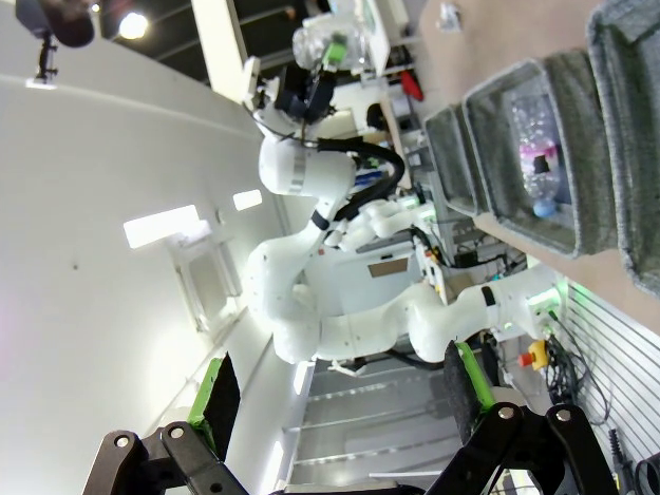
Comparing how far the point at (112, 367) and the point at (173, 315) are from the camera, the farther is the point at (173, 315).
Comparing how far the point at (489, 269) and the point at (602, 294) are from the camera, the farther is the point at (489, 269).
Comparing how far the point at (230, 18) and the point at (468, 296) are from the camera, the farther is the point at (230, 18).
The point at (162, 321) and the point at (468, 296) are 2.1 metres apart.
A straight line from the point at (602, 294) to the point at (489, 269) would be 2.2 metres long.
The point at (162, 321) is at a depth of 2.4 metres.
